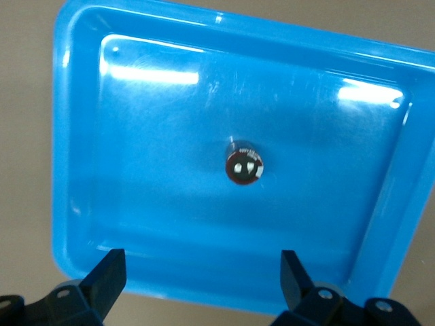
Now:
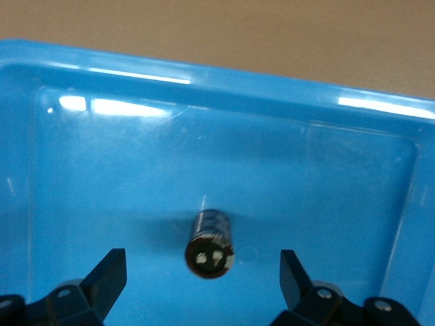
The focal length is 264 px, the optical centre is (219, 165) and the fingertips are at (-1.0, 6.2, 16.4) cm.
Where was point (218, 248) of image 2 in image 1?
[251, 160]
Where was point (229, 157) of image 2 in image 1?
[257, 97]
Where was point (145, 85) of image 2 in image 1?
[191, 31]
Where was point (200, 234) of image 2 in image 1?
[237, 150]
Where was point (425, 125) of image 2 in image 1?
[419, 73]
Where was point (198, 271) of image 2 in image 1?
[235, 179]
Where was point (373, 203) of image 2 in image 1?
[372, 140]
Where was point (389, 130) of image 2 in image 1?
[390, 79]
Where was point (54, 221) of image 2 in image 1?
[113, 147]
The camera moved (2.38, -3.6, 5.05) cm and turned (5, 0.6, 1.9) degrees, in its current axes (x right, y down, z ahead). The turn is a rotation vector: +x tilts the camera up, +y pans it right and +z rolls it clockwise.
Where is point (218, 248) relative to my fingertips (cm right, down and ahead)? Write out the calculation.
In image 1: (251, 160)
Lens distortion: small
With the camera's turn undone = (251, 160) rotated by (-5, -0.6, -1.9) degrees = (248, 182)
Shift in y = 182 − 248 = -66 px
Pixels from centre = 182 − 165 = 17 px
Depth = (focal length × move down − pixels from centre × move ahead) ÷ shift = (264 × (-3.6) − 17 × 5.05) ÷ (-66) = (-950.4 − 85.85) ÷ (-66) = -1036.25 ÷ (-66) = 15.7 cm
Right of the camera = (x − centre x) × depth ÷ focal length = (218 − 219) × 15.7 ÷ 264 = -0.1 cm
Down from the camera = (y − centre y) × depth ÷ focal length = (248 − 165) × 15.7 ÷ 264 = 4.9 cm
Offset = (right, down, depth) − fingertips = (-0.1, 4.9, 15.7) − (-1.0, 6.2, 16.4) = (0.9, -1.3, -0.7) cm
Between the fingers? maybe
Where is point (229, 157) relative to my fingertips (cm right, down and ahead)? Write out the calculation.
In image 1: (257, 97)
Lens distortion: small
With the camera's turn undone = (257, 97) rotated by (-5, -0.6, -1.9) degrees = (252, 120)
Shift in y = 120 − 157 = -37 px
Pixels from centre = 120 − 165 = -45 px
Depth = (focal length × move down − pixels from centre × move ahead) ÷ shift = (264 × (-3.6) − (-45) × 5.05) ÷ (-37) = (-950.4 − (-227.25)) ÷ (-37) = -723.15 ÷ (-37) = 19.5 cm
Right of the camera = (x − centre x) × depth ÷ focal length = (229 − 219) × 19.5 ÷ 264 = 0.7 cm
Down from the camera = (y − centre y) × depth ÷ focal length = (157 − 165) × 19.5 ÷ 264 = -0.6 cm
Offset = (right, down, depth) − fingertips = (0.7, -0.6, 19.5) − (-1.0, 6.2, 16.4) = (1.7, -6.8, 3.1) cm
Between the fingers? no
